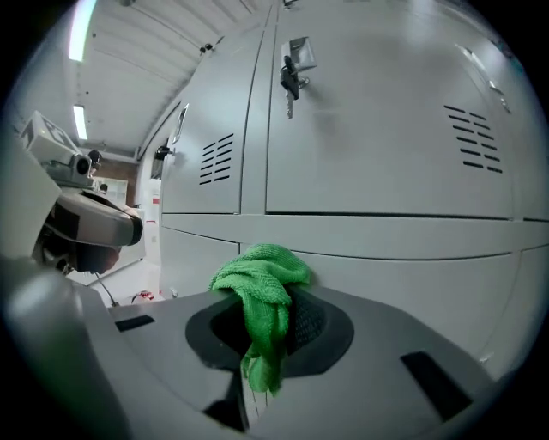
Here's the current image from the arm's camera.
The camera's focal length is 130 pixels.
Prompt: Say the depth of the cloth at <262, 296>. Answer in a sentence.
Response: In camera coordinates, the cloth at <262, 296> has a depth of 78 mm.

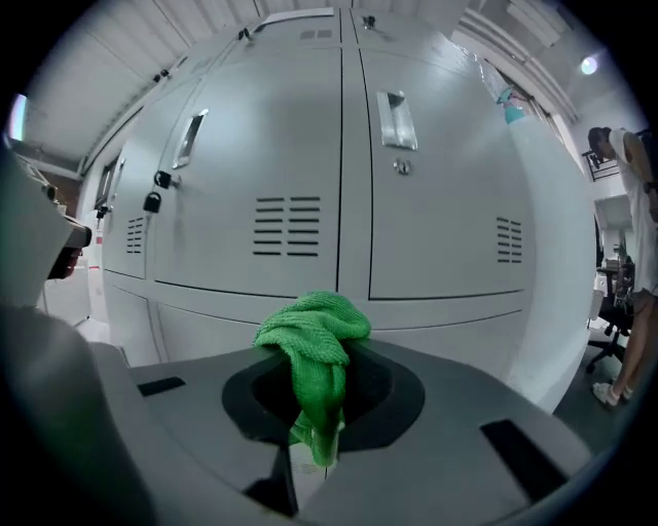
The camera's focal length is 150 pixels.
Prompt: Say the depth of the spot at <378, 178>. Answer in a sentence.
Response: In camera coordinates, the spot at <378, 178> has a depth of 142 mm.

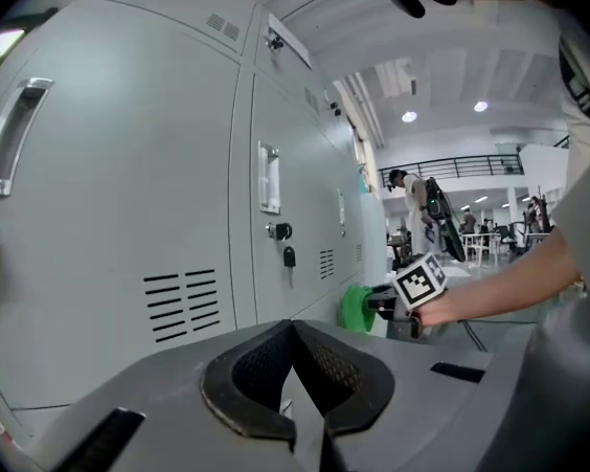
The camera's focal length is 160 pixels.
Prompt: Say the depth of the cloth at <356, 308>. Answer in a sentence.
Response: In camera coordinates, the cloth at <356, 308> has a depth of 318 mm.

